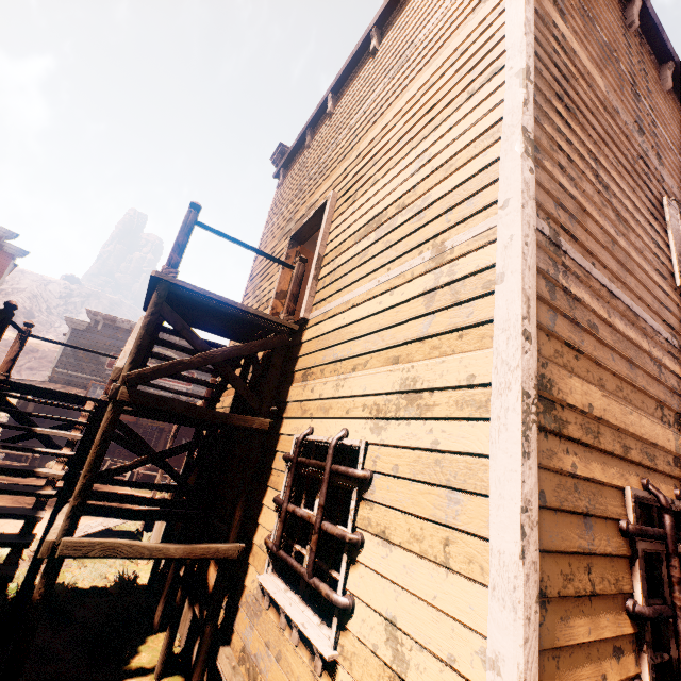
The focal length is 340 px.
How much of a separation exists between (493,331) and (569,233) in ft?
4.21

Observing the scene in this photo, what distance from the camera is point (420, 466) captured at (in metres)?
2.36

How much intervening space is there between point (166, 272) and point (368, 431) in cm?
309

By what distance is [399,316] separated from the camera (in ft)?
10.3

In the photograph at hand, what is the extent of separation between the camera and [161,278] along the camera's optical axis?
4039mm

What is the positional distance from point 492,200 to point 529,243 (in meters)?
0.54

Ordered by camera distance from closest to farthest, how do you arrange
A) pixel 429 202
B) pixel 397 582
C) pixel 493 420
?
1. pixel 493 420
2. pixel 397 582
3. pixel 429 202

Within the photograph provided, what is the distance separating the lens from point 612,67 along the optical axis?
451 cm

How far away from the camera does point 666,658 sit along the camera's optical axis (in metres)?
2.42

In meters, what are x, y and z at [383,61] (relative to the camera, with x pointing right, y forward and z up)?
(0.76, 6.01, 4.93)

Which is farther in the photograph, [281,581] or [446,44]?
[446,44]

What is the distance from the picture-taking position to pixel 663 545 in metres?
2.53

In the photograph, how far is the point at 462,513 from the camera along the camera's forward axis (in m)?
1.99

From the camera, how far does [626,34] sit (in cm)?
542

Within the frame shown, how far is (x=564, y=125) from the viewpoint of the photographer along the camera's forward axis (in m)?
3.17

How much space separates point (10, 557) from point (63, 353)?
20987 millimetres

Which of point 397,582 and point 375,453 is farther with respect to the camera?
point 375,453

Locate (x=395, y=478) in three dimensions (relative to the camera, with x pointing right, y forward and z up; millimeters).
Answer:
(409, 2539, -1028)

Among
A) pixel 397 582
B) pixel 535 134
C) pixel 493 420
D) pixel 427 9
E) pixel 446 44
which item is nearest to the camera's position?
pixel 493 420

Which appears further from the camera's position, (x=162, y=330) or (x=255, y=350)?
(x=162, y=330)

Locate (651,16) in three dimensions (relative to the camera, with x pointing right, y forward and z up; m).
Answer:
(5.25, 5.74, 5.46)

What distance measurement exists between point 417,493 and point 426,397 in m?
0.66

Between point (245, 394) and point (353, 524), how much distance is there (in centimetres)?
228
